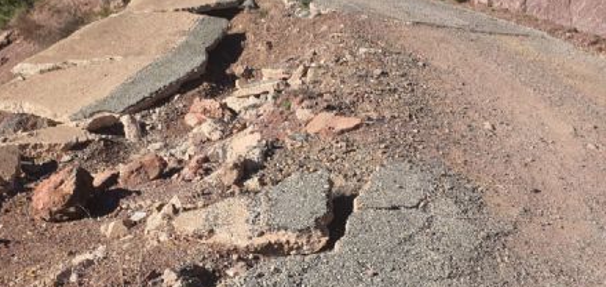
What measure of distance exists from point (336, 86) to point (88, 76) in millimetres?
3836

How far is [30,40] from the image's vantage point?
16133 millimetres

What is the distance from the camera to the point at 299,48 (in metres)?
10.8

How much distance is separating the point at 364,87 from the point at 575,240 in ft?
11.5

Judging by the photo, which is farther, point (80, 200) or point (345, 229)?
point (80, 200)

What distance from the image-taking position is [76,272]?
5808 mm

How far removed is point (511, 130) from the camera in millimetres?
7979

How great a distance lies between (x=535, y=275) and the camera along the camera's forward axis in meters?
5.35

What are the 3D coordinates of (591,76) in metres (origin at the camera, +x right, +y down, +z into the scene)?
(4.13, -0.96, 10.22)

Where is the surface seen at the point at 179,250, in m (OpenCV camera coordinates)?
(-1.03, 0.89, 5.84)

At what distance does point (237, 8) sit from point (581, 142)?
692cm

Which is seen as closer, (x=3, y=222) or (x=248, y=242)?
(x=248, y=242)

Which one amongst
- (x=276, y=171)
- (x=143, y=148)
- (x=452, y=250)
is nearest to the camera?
(x=452, y=250)

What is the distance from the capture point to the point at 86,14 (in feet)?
52.0

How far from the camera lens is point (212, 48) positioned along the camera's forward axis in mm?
11038

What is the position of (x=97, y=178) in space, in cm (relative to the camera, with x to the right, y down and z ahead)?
(-232, 40, 784)

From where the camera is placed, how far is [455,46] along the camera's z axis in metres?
11.0

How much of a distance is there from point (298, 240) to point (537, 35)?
839 cm

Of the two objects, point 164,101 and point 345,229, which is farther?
point 164,101

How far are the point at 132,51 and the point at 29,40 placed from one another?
674 cm

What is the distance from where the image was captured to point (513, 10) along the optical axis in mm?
14472

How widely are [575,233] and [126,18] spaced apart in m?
8.68

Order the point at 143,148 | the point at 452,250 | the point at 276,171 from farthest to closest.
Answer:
the point at 143,148
the point at 276,171
the point at 452,250
